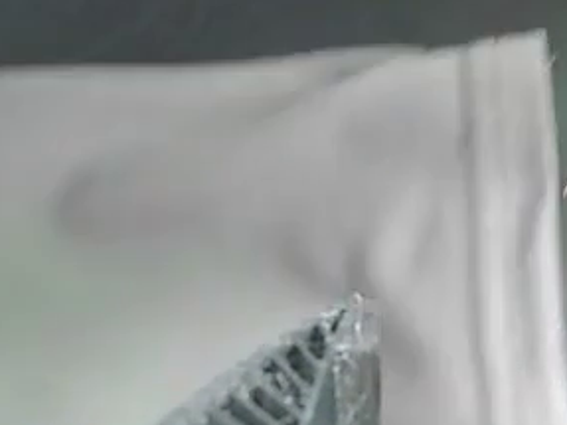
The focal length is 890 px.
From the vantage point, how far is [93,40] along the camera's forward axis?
0.234 metres

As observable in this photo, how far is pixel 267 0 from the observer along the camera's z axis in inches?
9.44

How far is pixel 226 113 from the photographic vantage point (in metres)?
0.227

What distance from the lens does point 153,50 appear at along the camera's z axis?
9.20 inches

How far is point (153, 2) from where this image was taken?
0.779 ft

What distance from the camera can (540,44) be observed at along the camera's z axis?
234 millimetres

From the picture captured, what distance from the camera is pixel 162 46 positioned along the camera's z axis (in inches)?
9.21

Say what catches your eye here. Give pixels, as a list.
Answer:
- grey cloth (186, 226)
